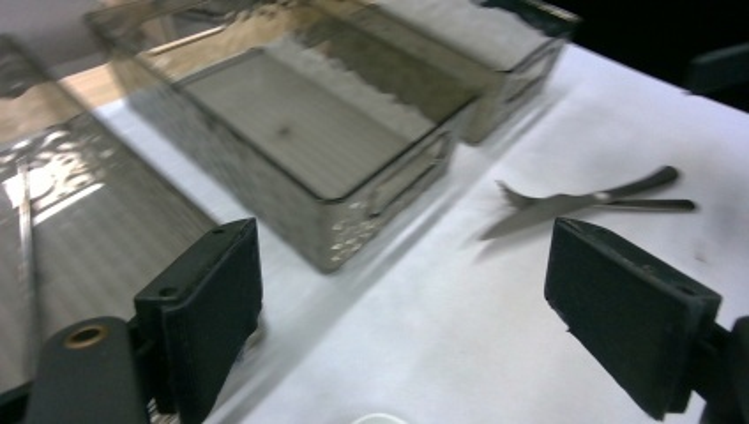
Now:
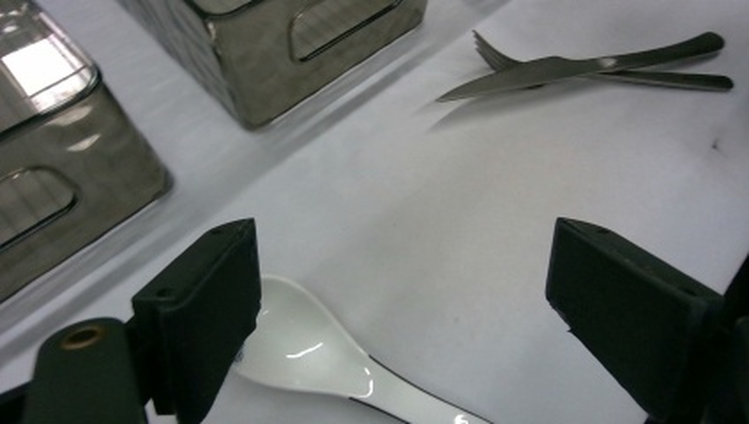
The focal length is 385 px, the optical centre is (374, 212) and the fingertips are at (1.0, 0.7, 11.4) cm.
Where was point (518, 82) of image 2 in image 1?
[540, 218]
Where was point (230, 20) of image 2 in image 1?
[340, 203]
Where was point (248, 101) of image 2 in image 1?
[332, 254]
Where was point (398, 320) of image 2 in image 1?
out of view
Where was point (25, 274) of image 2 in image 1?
out of view
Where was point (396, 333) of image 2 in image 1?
out of view
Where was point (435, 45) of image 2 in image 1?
[462, 187]
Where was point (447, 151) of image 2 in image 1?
[492, 279]
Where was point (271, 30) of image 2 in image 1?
[361, 202]
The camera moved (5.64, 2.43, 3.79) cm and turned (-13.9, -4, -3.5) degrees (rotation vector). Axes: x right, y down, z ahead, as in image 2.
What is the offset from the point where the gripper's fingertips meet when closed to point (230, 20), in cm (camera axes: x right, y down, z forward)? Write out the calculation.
In image 1: (340, 203)
Lens distortion: small
Without the rotation = (340, 203) rotated by (13.9, 4, 3.5) degrees = (370, 106)
Disparity in x = 370 - 230 = 140 px
Pixels from centre = 370 - 374 = -4 px
Depth = (focal length × move right - pixels from centre × move ahead) / disparity = (385 × 5.64 - (-4) × 3.79) / 140 = (2171.4 - (-15.16)) / 140 = 2186.56 / 140 = 15.6 cm
Right of the camera = (x - centre x) × depth / focal length = (230 - 374) × 15.6 / 385 = -5.8 cm
Down from the camera = (y - centre y) × depth / focal length = (20 - 212) × 15.6 / 385 = -7.8 cm
Offset = (right, down, depth) - fingertips = (-5.8, -7.8, 15.6) - (1.0, 0.7, 11.4) = (-6.8, -8.5, 4.2) cm
Is that point where the fingertips would close? no
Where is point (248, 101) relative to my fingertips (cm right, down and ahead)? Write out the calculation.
In image 1: (332, 254)
Lens distortion: small
Without the rotation = (332, 254) rotated by (13.9, 4, 3.5) degrees = (359, 158)
Disparity in x = 359 - 248 = 111 px
Pixels from centre = 359 - 374 = -15 px
Depth = (focal length × move right - pixels from centre × move ahead) / disparity = (385 × 5.64 - (-15) × 3.79) / 111 = (2171.4 - (-56.85)) / 111 = 2228.25 / 111 = 20.1 cm
Right of the camera = (x - centre x) × depth / focal length = (248 - 374) × 20.1 / 385 = -6.6 cm
Down from the camera = (y - centre y) × depth / focal length = (101 - 212) × 20.1 / 385 = -5.8 cm
Offset = (right, down, depth) - fingertips = (-6.6, -5.8, 20.1) - (1.0, 0.7, 11.4) = (-7.6, -6.5, 8.7) cm
Is that point where the fingertips would close? no
